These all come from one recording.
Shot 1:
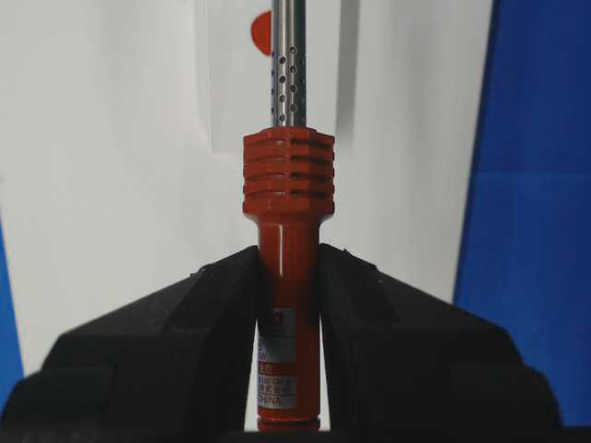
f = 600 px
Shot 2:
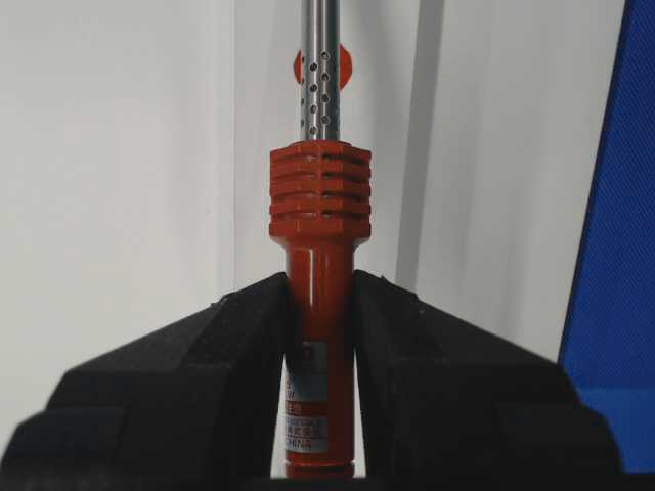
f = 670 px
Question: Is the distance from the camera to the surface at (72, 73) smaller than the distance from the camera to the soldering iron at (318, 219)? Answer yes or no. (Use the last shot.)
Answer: No.

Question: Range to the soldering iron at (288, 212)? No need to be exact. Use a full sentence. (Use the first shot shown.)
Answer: The camera sees the soldering iron at (288, 212) at a depth of 14 centimeters.

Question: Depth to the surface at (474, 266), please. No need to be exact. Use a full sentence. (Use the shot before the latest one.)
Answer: The estimated depth of the surface at (474, 266) from the camera is 34 centimeters.

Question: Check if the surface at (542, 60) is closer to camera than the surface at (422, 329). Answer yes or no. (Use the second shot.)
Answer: No.

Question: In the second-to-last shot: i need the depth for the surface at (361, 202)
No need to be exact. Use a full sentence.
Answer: From where the picture was taken, the surface at (361, 202) is about 31 centimeters away.

